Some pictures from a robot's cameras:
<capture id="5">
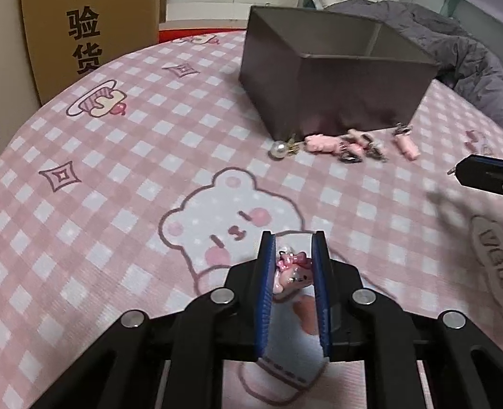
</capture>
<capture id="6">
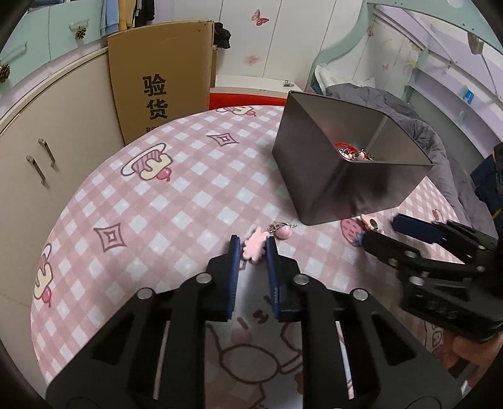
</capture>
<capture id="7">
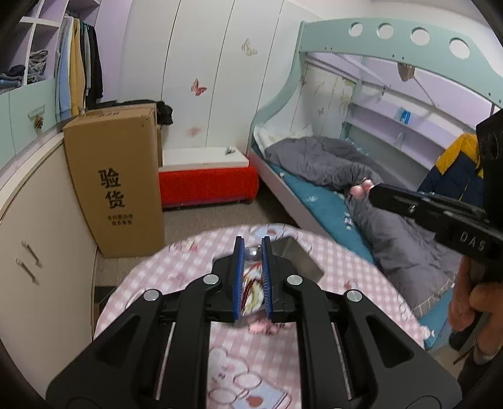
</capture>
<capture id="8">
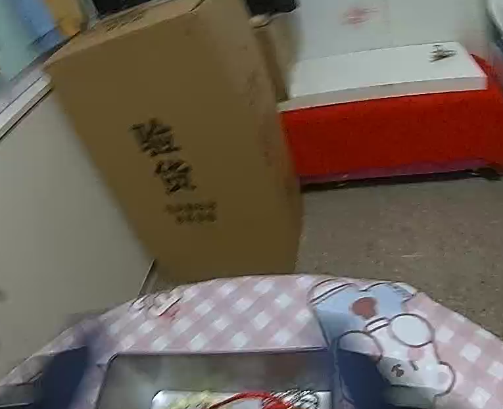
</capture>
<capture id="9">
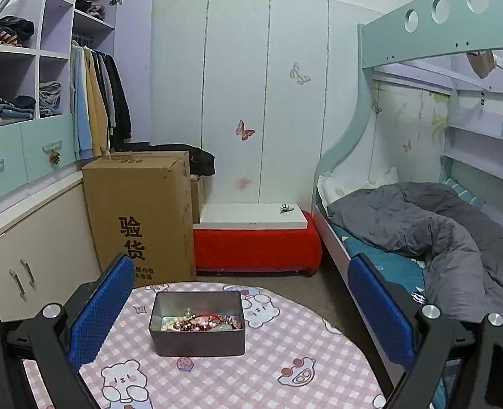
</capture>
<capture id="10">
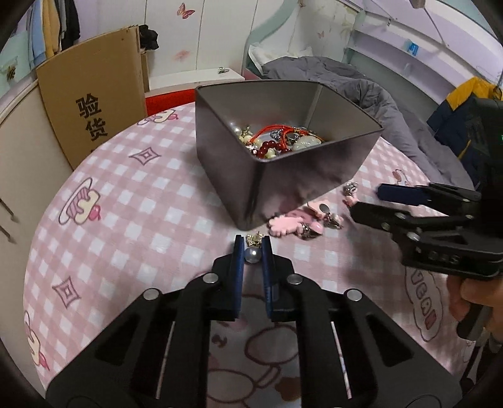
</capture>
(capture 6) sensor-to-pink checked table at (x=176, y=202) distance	5.6 inches
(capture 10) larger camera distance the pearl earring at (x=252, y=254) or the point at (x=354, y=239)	the point at (x=354, y=239)
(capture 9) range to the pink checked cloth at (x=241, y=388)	12.7 inches
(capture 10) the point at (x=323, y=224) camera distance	5.9 inches
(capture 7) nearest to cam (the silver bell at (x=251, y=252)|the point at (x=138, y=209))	the silver bell at (x=251, y=252)
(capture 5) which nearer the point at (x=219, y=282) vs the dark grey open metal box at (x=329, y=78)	the point at (x=219, y=282)
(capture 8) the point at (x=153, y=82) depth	32.7 inches
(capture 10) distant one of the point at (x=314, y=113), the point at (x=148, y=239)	the point at (x=314, y=113)
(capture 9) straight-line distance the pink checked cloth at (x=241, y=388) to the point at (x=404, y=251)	41.9 inches
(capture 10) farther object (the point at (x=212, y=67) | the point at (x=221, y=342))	the point at (x=212, y=67)
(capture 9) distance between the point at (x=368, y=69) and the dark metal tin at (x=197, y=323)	68.6 inches
